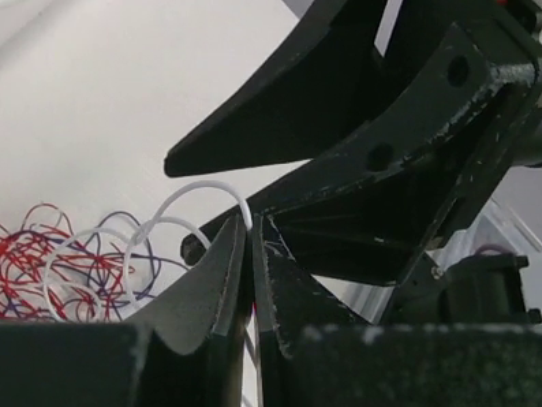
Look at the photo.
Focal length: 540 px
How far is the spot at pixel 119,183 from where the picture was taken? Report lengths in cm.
Looking through the camera, the spot at pixel 119,183 is about 44.6 cm away.
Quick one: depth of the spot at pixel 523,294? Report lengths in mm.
Along the camera's viewing axis, the spot at pixel 523,294 is 455 mm out.
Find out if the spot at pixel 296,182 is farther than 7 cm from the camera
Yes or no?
yes
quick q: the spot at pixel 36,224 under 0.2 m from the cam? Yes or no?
no
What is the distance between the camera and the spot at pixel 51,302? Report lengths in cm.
From where the picture was taken, the spot at pixel 51,302 is about 38.1 cm away.
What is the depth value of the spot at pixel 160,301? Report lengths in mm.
In this image, the depth of the spot at pixel 160,301 is roughly 89 mm.
